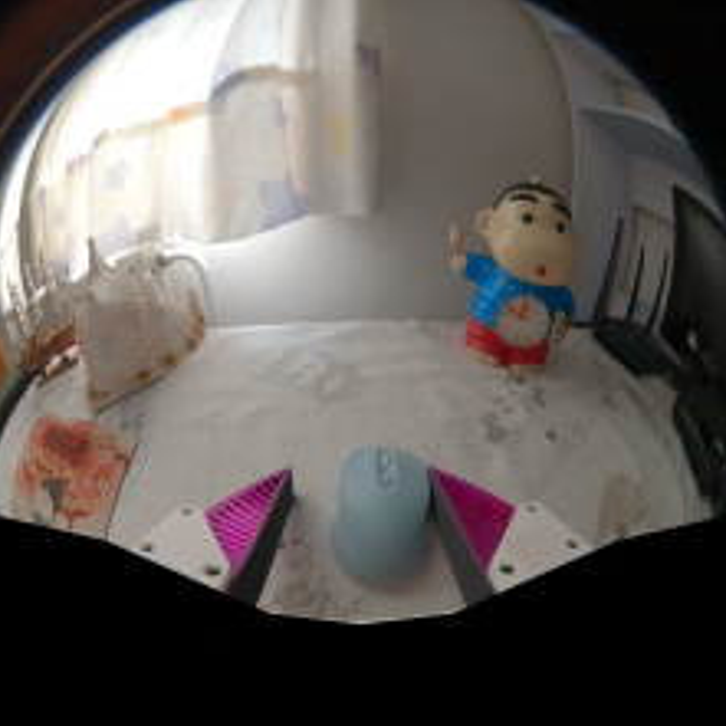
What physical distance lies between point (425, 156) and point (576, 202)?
371mm

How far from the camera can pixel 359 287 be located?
0.613 m

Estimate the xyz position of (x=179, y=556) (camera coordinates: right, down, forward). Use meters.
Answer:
(-0.060, 0.063, 0.061)

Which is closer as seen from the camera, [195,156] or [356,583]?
[356,583]

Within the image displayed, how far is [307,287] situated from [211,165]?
1.123 feet

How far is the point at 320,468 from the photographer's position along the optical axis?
0.208m

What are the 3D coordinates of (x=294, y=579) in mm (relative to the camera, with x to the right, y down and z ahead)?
(-43, 134, 135)

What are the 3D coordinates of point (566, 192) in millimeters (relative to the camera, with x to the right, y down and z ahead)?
(479, -401, 444)

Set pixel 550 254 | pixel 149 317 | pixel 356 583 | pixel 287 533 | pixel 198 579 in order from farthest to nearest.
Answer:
pixel 149 317 → pixel 550 254 → pixel 287 533 → pixel 356 583 → pixel 198 579

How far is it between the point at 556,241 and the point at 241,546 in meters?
0.316

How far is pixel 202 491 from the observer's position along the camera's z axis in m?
0.179

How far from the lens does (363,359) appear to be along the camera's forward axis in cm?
32.3

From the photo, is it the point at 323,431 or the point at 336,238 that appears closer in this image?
the point at 323,431

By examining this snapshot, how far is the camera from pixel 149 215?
446mm

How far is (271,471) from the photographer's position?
0.663 feet

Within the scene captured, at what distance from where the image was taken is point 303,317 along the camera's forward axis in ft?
2.130

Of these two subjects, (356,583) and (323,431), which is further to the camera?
(323,431)

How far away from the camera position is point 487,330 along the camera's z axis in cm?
31.1

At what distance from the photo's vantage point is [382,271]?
593mm

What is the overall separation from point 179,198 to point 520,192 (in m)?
0.540

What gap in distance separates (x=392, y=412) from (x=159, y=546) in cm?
22.0

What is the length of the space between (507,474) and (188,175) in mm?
621

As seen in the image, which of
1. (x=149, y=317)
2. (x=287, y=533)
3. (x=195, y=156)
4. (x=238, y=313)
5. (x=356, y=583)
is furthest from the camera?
(x=238, y=313)
